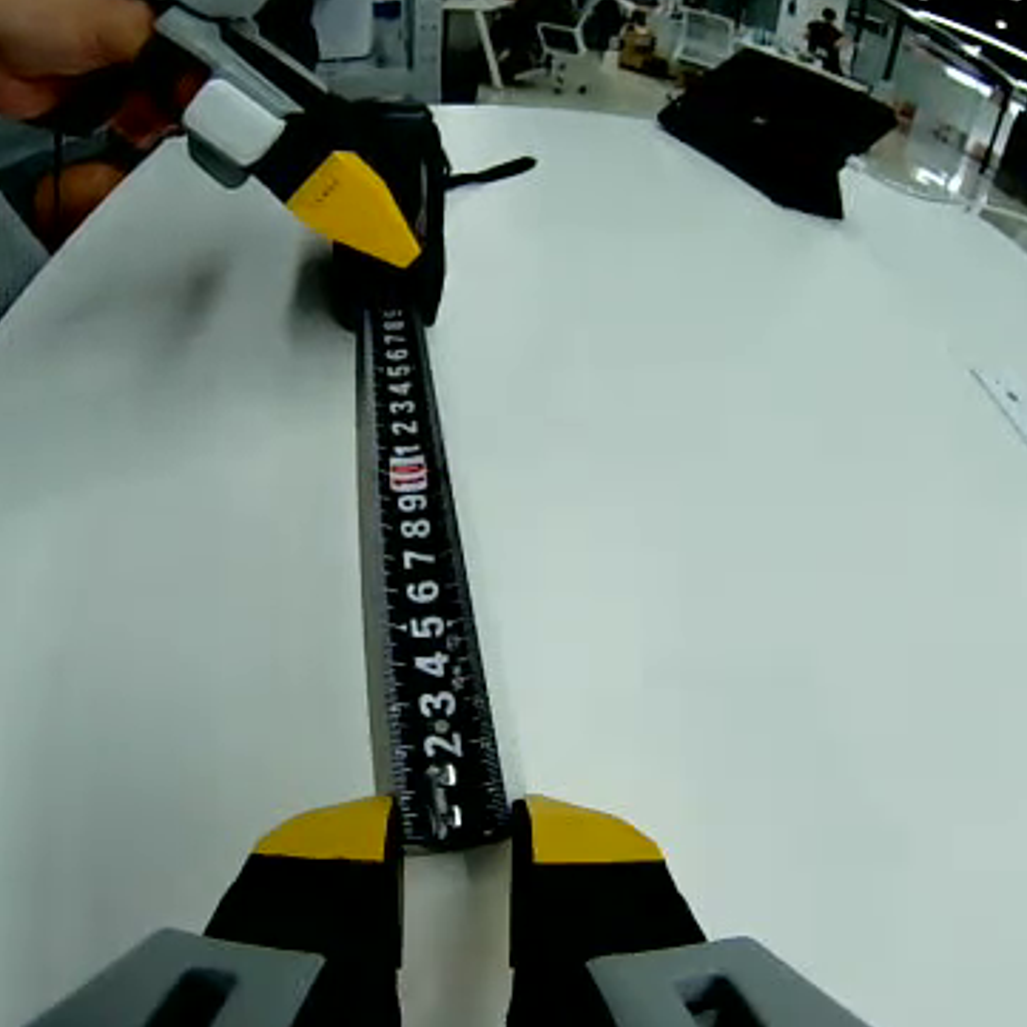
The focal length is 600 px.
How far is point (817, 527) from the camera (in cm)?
18.9
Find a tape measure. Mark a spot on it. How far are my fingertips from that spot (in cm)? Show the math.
Where the fingertips would meet: at (477, 777), depth ~ 12.5 cm
Tape measure: at (442, 780), depth ~ 11.4 cm
Ahead = object depth - fingertip depth = 11.4 - 12.5 = -1.1 cm
Right of the fingertips ~ -0.8 cm
Down from the fingertips ~ -0.5 cm
Straight-line distance = sqrt(ahead**2 + right**2 + down**2) = sqrt((-1.1)**2 + (-0.8)**2 + (-0.5)**2) = 1.4 cm
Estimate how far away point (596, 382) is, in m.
0.230
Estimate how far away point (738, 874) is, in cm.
11.8
